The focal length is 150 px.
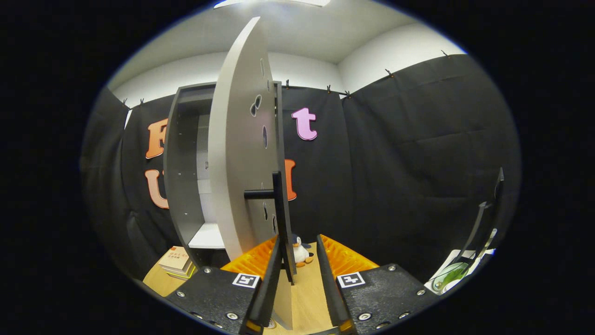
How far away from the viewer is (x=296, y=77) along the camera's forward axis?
48.47 inches

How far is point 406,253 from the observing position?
0.655 m

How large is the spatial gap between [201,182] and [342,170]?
92.3 centimetres

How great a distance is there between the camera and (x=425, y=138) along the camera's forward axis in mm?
598

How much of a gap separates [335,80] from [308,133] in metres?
0.995

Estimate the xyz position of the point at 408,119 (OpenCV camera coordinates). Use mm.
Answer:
(628, -364, 675)

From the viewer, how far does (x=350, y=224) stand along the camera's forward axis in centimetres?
109.8

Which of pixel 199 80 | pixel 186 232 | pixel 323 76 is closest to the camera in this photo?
pixel 186 232

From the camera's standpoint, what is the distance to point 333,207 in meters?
1.062

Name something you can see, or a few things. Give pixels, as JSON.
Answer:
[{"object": "vertical bar handle", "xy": [280, 218]}, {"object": "cabinet door", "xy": [237, 153]}]

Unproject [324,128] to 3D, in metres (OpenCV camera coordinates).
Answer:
(0.177, -0.384, 1.081)

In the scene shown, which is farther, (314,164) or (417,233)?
(314,164)

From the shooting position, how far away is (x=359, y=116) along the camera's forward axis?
1043 millimetres

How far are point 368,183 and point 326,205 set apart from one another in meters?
0.354

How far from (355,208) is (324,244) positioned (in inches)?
42.77

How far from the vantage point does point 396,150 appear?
79.0cm

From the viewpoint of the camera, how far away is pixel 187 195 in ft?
1.482

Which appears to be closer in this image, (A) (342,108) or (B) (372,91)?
(B) (372,91)
